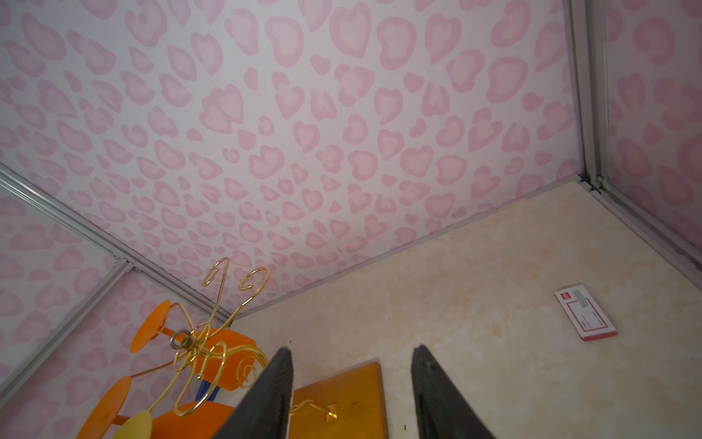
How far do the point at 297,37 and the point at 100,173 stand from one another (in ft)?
2.020

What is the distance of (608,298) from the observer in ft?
1.177

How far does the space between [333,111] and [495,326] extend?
479 millimetres

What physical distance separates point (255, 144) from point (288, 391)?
1.817ft

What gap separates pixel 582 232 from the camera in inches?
17.09

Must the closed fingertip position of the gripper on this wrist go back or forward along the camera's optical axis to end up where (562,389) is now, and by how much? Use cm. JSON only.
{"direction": "forward", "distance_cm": 23.3}

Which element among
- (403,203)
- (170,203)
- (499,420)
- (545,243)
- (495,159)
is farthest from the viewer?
(170,203)

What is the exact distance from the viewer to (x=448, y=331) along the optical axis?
459 millimetres

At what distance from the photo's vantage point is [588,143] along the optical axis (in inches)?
18.64

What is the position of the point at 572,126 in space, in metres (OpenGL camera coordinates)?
(0.436, 0.171, -0.476)

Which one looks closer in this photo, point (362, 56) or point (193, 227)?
point (362, 56)

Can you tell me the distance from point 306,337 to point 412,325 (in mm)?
305

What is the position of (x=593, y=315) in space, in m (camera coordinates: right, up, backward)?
(0.349, -0.125, -0.349)

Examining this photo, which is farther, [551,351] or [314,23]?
[314,23]

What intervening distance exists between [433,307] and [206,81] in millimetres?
630

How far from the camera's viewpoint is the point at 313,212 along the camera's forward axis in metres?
0.657

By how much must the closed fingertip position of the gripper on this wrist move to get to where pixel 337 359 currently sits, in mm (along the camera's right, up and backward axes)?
(-25, -246, -468)

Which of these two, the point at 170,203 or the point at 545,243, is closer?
the point at 545,243

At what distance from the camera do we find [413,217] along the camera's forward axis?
639 millimetres

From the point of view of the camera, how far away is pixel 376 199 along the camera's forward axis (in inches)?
24.26

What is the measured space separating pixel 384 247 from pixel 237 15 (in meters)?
0.576

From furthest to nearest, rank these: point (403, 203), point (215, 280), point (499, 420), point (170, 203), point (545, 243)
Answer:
point (215, 280) → point (170, 203) → point (403, 203) → point (545, 243) → point (499, 420)

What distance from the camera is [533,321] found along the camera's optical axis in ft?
1.295

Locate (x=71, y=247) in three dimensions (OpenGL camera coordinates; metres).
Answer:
(-0.793, -0.070, -0.699)

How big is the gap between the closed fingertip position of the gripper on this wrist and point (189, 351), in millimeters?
314

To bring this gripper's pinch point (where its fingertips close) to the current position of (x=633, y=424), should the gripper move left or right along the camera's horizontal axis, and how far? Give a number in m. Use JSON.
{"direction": "right", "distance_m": 0.324}

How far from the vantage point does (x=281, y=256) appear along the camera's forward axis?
76.9cm
